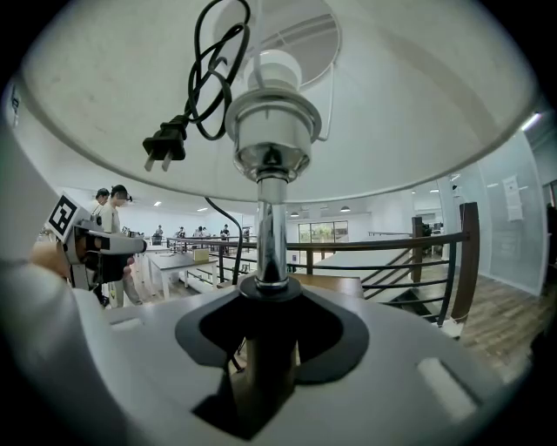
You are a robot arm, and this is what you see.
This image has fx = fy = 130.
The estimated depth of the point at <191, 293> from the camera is 1.98 metres.
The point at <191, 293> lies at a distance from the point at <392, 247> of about 3.01 metres.
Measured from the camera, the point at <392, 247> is 0.90 metres away.
